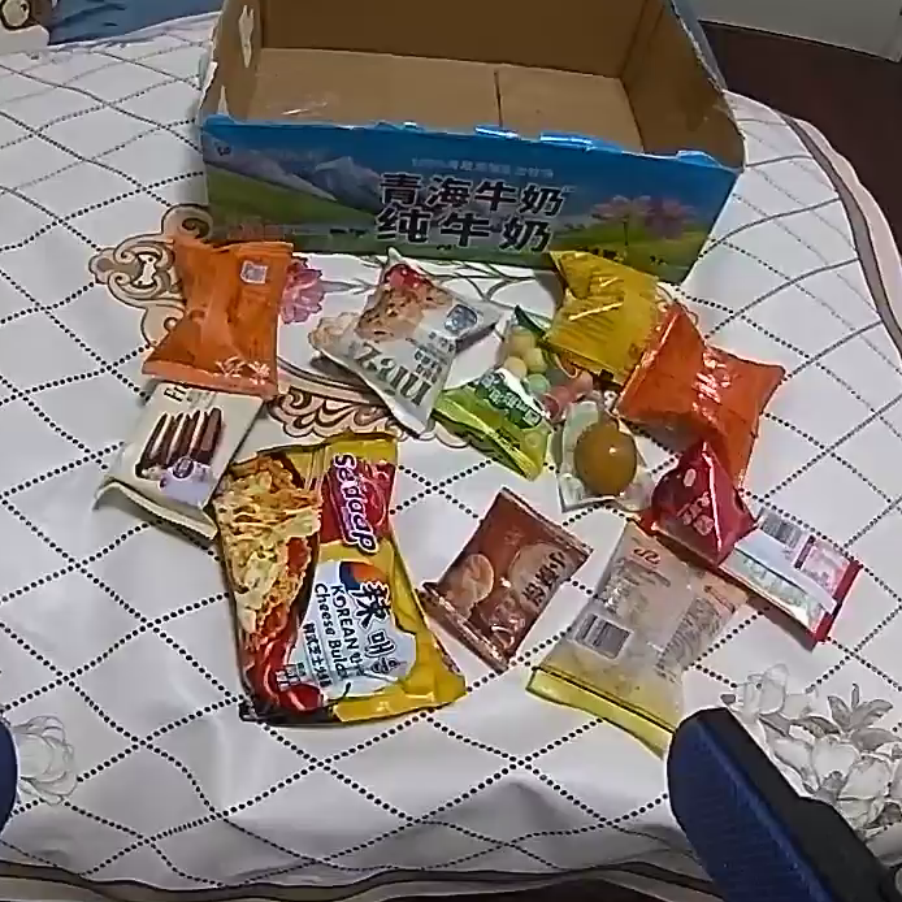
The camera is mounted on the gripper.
A person facing the same way as the camera: which side of the brown pouch is the yellow noodle pack at (325, 601) on for them, left or right? -> Left.
Which would be the incorrect pick if the instruction was 'take the one on the left in this view', the brown pouch or the yellow noodle pack at (325, 601)? -> The brown pouch.
